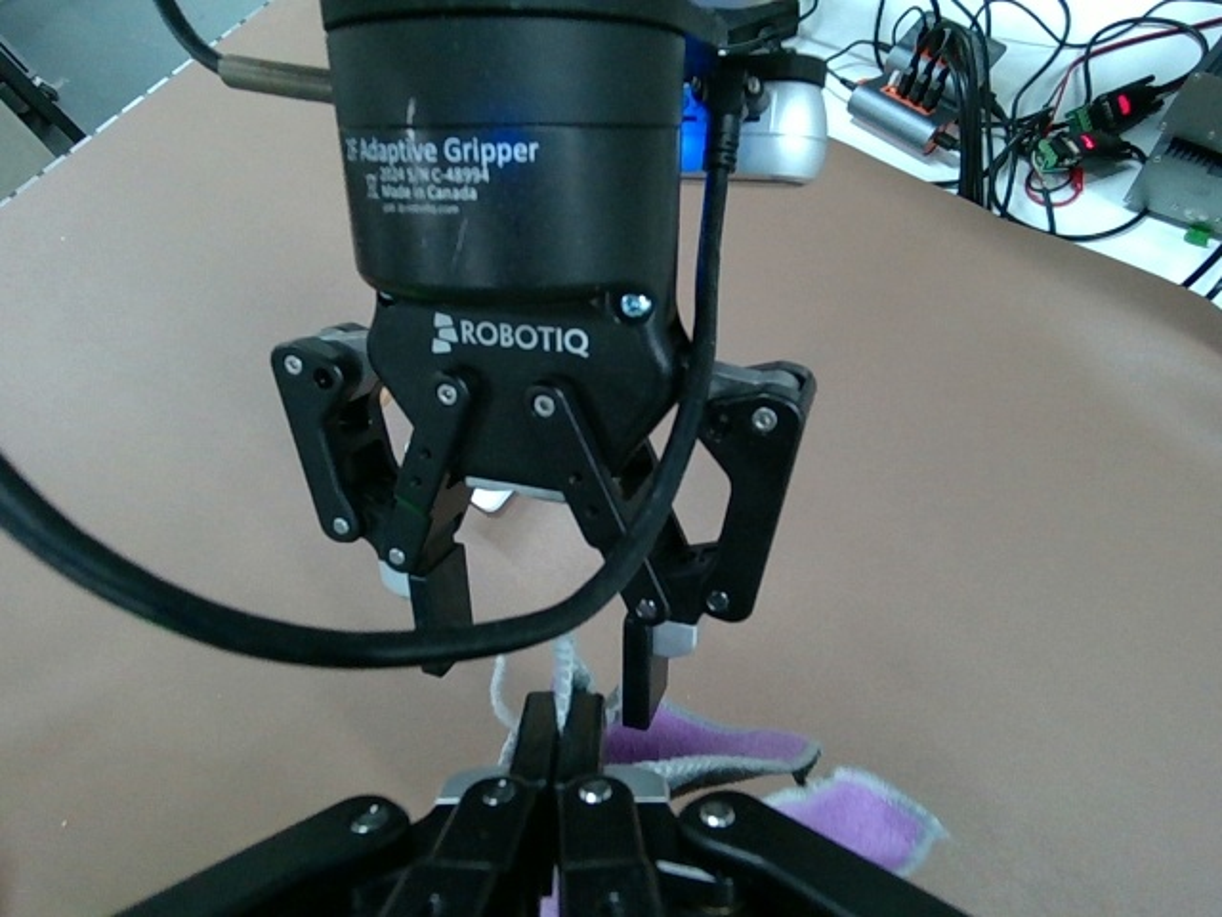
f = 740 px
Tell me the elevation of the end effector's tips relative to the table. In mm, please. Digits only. 380
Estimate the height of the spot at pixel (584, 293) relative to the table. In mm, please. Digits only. 431
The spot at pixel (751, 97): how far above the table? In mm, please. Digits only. 418
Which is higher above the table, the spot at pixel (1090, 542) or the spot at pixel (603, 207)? spot at pixel (603, 207)
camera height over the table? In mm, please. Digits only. 550
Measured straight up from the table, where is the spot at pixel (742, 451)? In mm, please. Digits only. 392
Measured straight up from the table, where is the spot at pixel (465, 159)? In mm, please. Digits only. 456
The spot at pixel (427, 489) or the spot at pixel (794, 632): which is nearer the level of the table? spot at pixel (794, 632)
